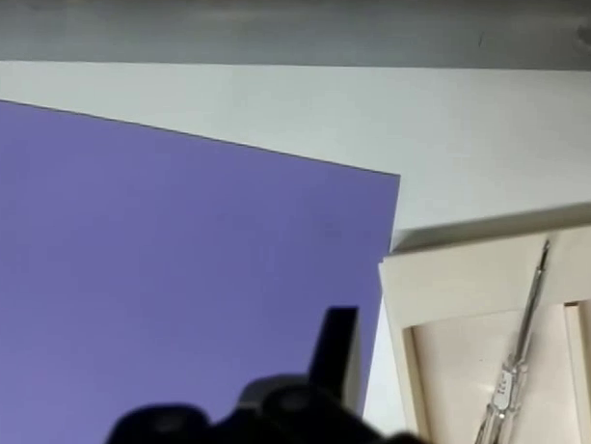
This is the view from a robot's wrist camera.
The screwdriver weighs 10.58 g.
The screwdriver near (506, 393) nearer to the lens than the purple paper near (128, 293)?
yes
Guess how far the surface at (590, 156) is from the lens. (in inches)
13.3
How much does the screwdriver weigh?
10.58 g
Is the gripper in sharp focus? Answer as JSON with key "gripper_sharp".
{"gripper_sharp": false}
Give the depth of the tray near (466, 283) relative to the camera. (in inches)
13.1
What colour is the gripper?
Black
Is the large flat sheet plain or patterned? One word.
Plain
